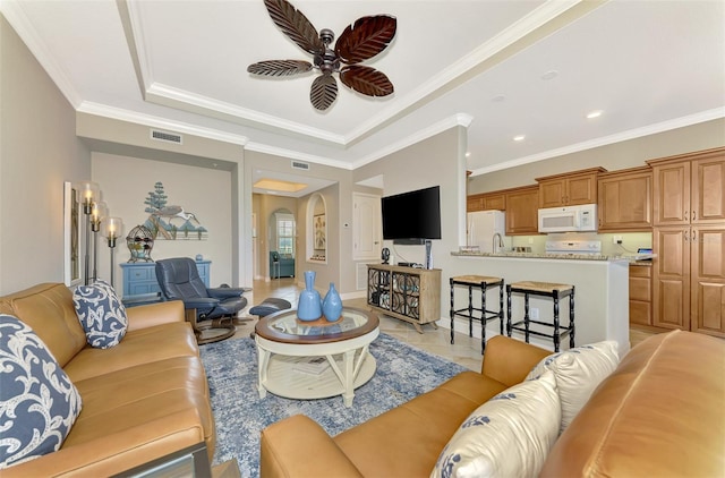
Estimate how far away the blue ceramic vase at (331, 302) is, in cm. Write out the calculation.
Endpoints: (332, 282), (332, 322)
Physical span ~ 32.4 cm
Span in pixels = 322 - 282 = 40 px
Focal length ~ 270 px
Distance = focal length * physical span / span in pixels = 270 * 32.4 / 40 = 218.7 cm
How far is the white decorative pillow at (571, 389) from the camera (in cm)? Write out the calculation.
Endpoints: (619, 357), (560, 429)
Physical span ~ 29.2 cm
Span in pixels = sqrt((619 - 560)**2 + (429 - 357)**2) = 93 px
Distance = focal length * physical span / span in pixels = 270 * 29.2 / 93 = 84.8 cm
